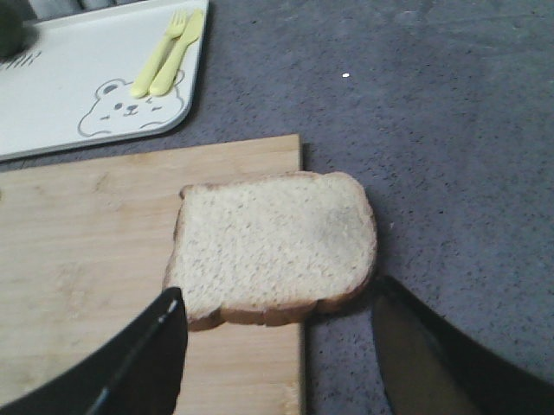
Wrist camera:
Forward distance along the gripper's pointing direction, fingertips to the wooden cutting board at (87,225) in centimetres? Number only.

21.5

Forward distance along the gripper's pointing direction, fingertips to the bread in centimetres? Number only.

14.7

Relative to my fingertips, how far to the side is the wooden cutting board in centimetres?

15.4 to the left

Determine the left-right offset of the bread from the fingertips. Measure in centimetres.

0.5 to the left

